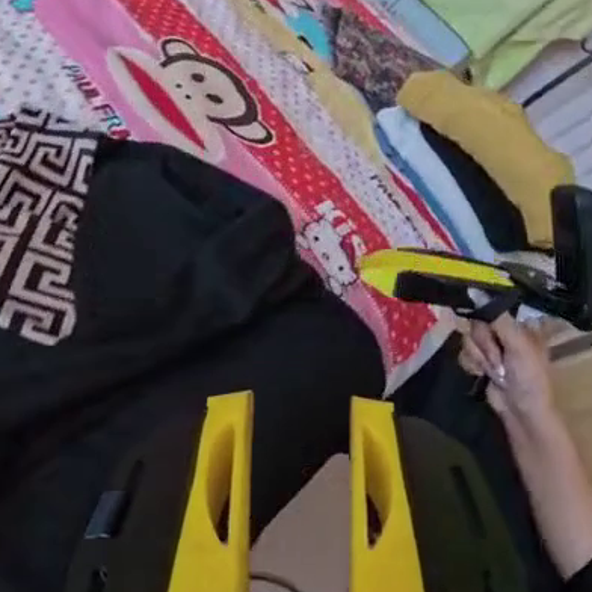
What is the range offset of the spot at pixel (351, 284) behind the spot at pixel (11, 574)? 27.1 cm
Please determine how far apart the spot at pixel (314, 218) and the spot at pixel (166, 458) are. 39.2 cm
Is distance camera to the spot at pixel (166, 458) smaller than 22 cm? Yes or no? yes
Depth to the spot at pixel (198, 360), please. 28.9 cm
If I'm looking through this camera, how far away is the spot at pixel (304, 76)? 64.3 cm
